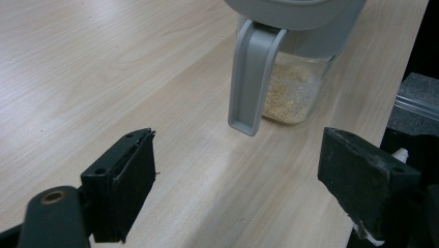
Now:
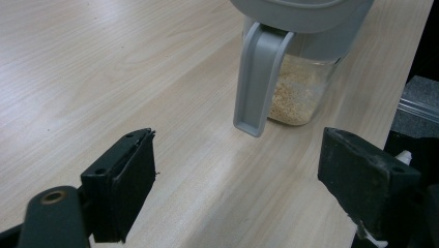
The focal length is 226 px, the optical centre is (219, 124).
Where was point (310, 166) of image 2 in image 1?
[305, 165]
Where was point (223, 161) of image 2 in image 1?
[218, 161]
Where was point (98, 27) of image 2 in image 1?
[93, 26]
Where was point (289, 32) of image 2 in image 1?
[282, 29]
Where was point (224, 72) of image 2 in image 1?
[219, 71]
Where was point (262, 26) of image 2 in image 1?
[255, 23]
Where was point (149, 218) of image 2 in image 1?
[143, 219]
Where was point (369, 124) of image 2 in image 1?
[364, 122]
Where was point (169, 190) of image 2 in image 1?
[163, 190]
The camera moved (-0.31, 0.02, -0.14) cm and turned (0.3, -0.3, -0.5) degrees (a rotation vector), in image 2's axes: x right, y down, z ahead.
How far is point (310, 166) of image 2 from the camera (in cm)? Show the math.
In image 1: (305, 165)
Lens distortion: small
Corrected for the turn = (305, 165) rotated by (-0.3, 0.3, 0.5) degrees = (306, 167)
Parallax in x = 306 - 310 = -4 px, too small to triangulate
Estimated depth ≈ 17.2 cm
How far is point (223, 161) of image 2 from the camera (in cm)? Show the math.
In image 1: (218, 161)
Lens distortion: small
Corrected for the turn = (218, 161) rotated by (-0.3, 0.3, 0.5) degrees = (219, 162)
Parallax in x = 219 - 223 = -4 px, too small to triangulate
Estimated depth ≈ 17.5 cm
